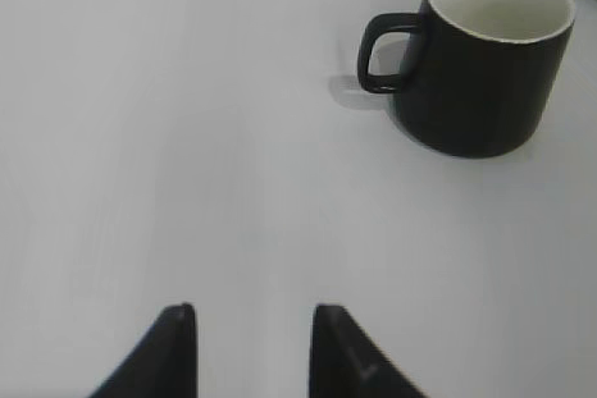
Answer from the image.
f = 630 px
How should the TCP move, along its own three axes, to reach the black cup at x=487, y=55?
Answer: 13.0 cm right, 1.4 cm up and 24.0 cm forward
